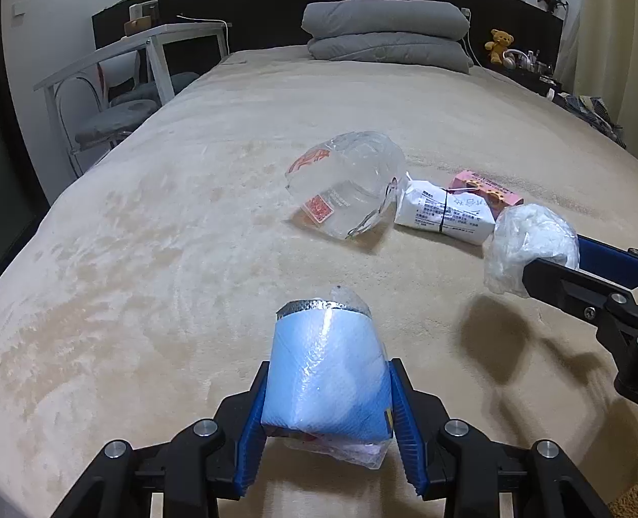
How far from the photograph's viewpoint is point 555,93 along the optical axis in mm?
1112

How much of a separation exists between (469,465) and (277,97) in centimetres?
61.2

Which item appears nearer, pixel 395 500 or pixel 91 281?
pixel 395 500

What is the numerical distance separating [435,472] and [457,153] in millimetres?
364

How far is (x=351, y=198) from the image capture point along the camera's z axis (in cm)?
20.9

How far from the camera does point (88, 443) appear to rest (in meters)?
0.118

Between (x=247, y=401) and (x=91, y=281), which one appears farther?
(x=91, y=281)

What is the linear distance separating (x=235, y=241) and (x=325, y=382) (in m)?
0.168

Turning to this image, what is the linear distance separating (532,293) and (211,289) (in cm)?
18.6

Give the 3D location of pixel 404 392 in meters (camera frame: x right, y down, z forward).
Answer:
(0.027, 0.042, 0.091)

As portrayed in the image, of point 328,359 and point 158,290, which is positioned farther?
point 158,290

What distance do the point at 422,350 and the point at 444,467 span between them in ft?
0.364

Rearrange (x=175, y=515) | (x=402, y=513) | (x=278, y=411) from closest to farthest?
(x=175, y=515)
(x=278, y=411)
(x=402, y=513)

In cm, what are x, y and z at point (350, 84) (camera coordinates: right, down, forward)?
(6.6, -40.1, 63.8)

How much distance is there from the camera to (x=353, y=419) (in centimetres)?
8.6

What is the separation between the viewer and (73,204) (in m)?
0.299

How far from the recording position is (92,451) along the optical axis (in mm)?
115

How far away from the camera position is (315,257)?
220 millimetres

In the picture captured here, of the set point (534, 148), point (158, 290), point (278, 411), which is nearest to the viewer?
point (278, 411)

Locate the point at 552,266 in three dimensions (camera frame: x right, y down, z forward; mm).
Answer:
(99, 0, 107)

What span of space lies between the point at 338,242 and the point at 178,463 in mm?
189

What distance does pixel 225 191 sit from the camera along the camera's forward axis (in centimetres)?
28.0

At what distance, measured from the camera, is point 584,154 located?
442mm
